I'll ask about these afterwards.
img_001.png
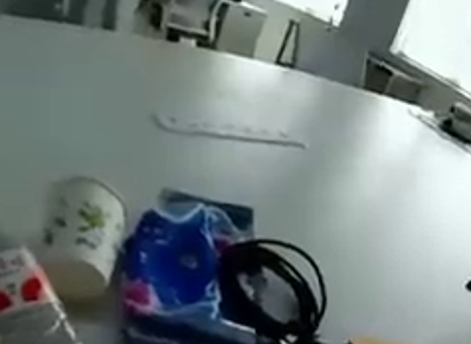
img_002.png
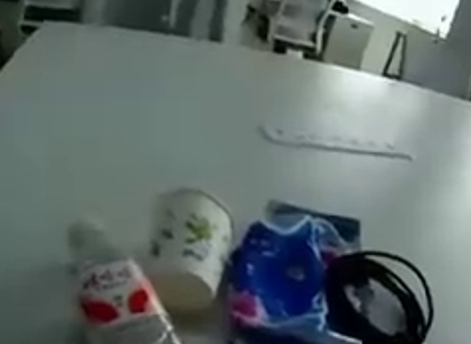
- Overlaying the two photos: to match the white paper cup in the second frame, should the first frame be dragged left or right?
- right
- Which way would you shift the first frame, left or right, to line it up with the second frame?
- right
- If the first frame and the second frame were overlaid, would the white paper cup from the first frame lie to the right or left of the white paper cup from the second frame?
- left
